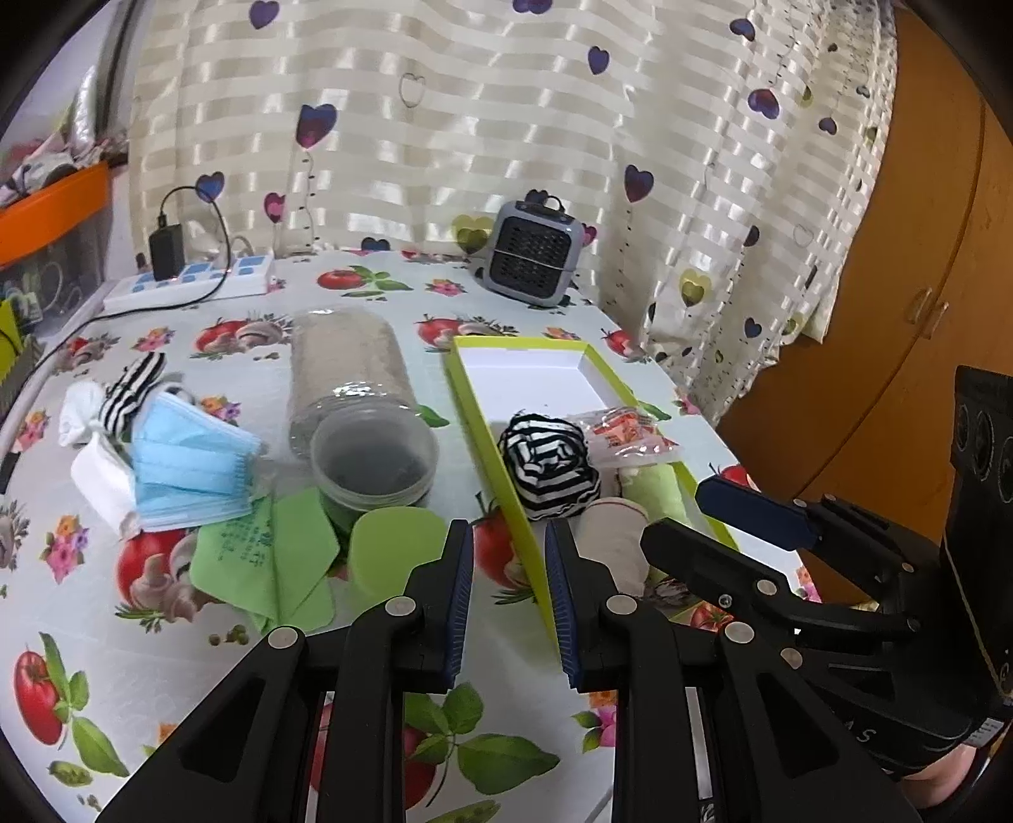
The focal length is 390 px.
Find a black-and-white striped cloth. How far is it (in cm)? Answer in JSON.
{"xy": [543, 449], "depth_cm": 26.9}
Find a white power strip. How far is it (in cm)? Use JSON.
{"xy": [251, 273], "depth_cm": 37.2}
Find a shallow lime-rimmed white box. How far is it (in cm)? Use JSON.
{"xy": [497, 375], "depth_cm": 36.5}
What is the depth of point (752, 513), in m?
0.141
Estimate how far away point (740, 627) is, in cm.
6.5
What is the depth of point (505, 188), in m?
0.520
